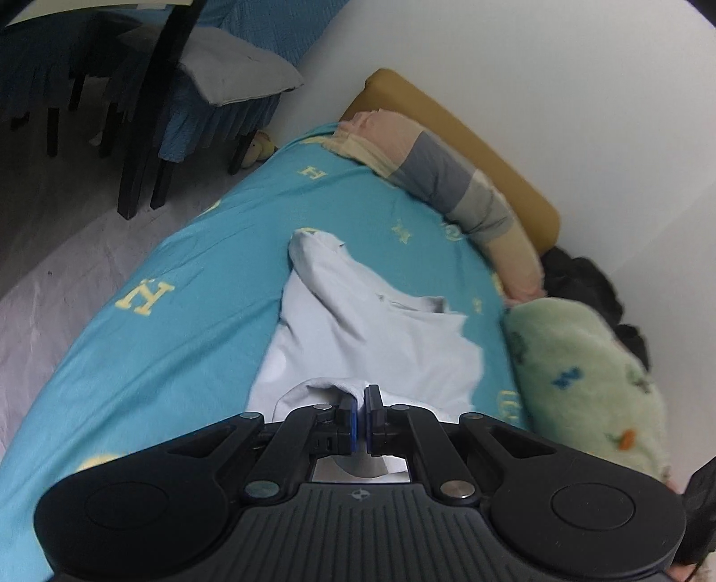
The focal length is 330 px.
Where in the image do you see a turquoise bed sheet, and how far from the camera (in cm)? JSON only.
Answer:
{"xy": [188, 278], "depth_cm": 28.6}

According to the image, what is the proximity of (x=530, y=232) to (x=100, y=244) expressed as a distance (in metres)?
1.273

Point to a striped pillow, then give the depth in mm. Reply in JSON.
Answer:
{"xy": [448, 179], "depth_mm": 694}

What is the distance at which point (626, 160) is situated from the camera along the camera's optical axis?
831 millimetres

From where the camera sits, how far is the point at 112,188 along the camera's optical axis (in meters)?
0.696

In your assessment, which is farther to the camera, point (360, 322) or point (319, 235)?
point (319, 235)

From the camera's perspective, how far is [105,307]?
0.232m

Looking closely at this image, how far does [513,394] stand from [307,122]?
108.3 centimetres

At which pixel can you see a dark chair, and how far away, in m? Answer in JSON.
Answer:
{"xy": [148, 134], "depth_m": 0.547}

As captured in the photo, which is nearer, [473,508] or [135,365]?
[473,508]

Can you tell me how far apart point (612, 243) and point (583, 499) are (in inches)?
55.71

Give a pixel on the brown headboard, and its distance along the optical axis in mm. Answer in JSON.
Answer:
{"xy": [470, 139], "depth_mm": 910}

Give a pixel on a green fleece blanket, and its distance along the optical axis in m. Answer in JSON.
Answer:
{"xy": [582, 372], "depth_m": 0.446}

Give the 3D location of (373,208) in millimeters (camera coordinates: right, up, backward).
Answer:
(20, 176, -566)

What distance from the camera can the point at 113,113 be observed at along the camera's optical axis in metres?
0.631

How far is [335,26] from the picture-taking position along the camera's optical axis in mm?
815

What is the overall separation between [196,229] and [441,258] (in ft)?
1.436

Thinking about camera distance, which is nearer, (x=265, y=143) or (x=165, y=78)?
(x=165, y=78)

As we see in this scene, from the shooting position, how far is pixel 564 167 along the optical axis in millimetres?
937

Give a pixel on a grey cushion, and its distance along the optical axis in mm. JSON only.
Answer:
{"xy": [237, 72], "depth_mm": 573}

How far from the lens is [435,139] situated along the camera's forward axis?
2.358 ft

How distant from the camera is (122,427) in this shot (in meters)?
0.178

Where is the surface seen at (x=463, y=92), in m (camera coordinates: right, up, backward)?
(0.331, 0.706, -0.883)
